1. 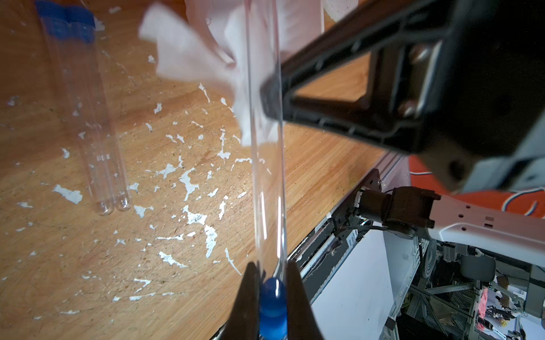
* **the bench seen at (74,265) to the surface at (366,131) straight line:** 25.6 cm
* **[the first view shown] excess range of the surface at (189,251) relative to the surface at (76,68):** 6.8 cm
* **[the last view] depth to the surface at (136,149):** 18.9 cm
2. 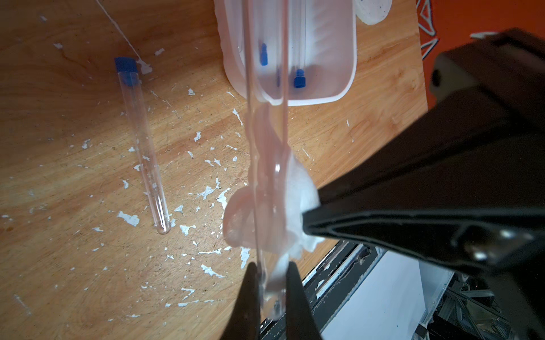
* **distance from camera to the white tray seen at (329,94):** 23.4 cm
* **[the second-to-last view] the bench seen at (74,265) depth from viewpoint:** 16.8 cm
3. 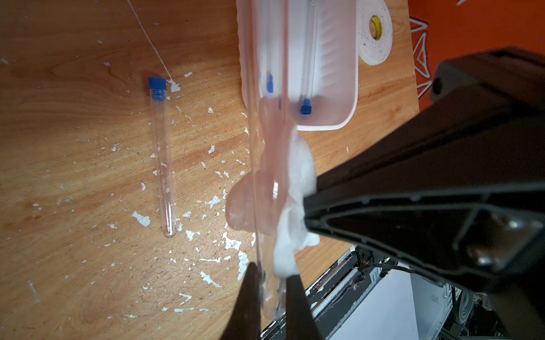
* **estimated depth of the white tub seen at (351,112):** 26.7 cm
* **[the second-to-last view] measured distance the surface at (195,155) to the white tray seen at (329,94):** 17.3 cm
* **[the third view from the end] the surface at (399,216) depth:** 36.8 cm
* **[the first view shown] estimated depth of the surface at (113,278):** 18.6 cm
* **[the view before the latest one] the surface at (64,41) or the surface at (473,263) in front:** the surface at (473,263)
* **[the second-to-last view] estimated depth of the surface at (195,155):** 21.6 cm
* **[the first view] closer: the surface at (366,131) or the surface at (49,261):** the surface at (366,131)
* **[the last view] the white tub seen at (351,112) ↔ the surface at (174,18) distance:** 23.8 cm
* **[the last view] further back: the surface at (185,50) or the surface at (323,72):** the surface at (323,72)
